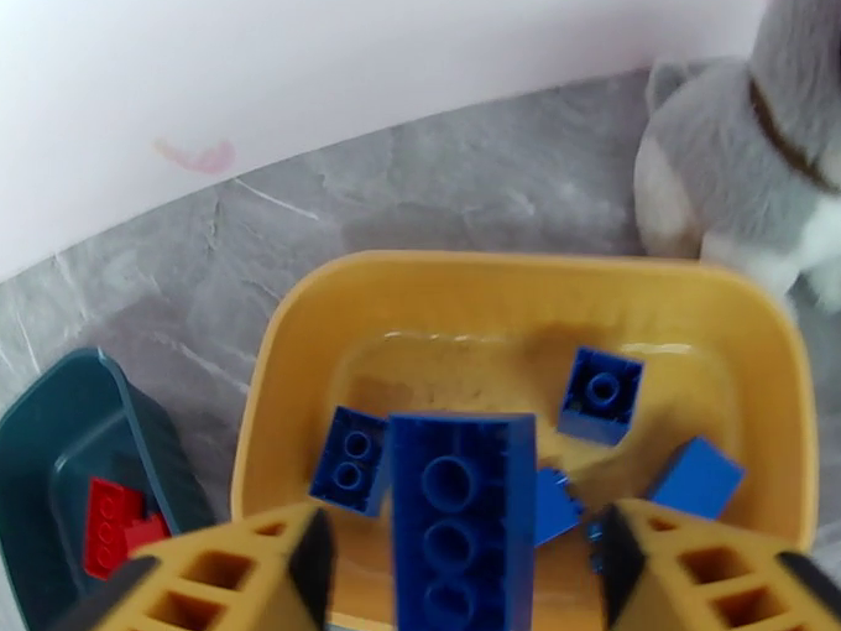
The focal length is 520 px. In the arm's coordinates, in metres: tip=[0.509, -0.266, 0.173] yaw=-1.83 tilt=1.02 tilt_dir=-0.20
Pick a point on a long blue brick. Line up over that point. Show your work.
Long blue brick: at (461, 519)
Going straight down, the gripper lands at: (483, 526)
Gap right in the picture ≈ -0.005 m
Gap up in the picture ≈ 0.002 m
Picture right, in the arm's axes = (cos(yaw), sin(yaw)) = (cos(-1.83), sin(-1.83)) = (-0.256, -0.967)
Picture up, in the arm's axes = (-sin(yaw), cos(yaw)) = (0.967, -0.256)
Move = gap right × picture right + gap up × picture up = -0.005 × (-0.256, -0.967) + 0.002 × (0.967, -0.256) = (0.003, 0.004) m
Goal = tip + move = (0.509, -0.266) + (0.003, 0.004) = (0.512, -0.262) m
Distance to move = √(0.003² + 0.004²) = 0.005 m
Lined up to begin with (within 0.02 m)? 0.005 < 0.02, so yes
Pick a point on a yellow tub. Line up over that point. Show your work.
Yellow tub: at (521, 271)
Going straight down, the gripper lands at: (483, 526)
Gap right in the picture ≈ 0.012 m
Gap up in the picture ≈ 0.113 m
Picture right, in the arm's axes = (cos(yaw), sin(yaw)) = (cos(-1.83), sin(-1.83)) = (-0.256, -0.967)
Picture up, in the arm's axes = (-sin(yaw), cos(yaw)) = (0.967, -0.256)
Move = gap right × picture right + gap up × picture up = 0.012 × (-0.256, -0.967) + 0.113 × (0.967, -0.256) = (0.106, -0.041) m
Goal = tip + move = (0.509, -0.266) + (0.106, -0.041) = (0.615, -0.307) m
Distance to move = √(0.106² + (-0.041)²) = 0.114 m
Lined up to begin with (within 0.02 m)? 0.114 ≥ 0.02, so no
